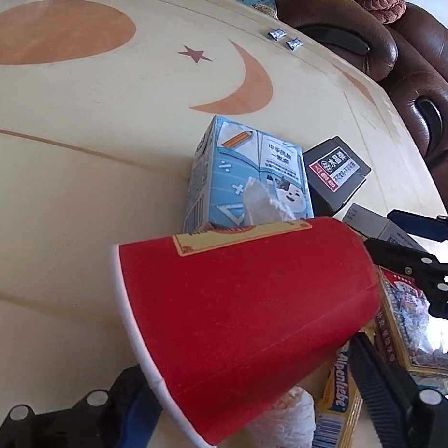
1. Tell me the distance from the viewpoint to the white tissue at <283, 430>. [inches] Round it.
4 in.
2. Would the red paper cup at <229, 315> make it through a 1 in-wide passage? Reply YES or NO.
NO
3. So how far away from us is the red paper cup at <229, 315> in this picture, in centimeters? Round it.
Close to 8 cm.
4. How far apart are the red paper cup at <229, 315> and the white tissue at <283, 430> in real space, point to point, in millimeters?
About 66 mm apart.
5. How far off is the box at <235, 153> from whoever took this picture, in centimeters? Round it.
16 cm, roughly.
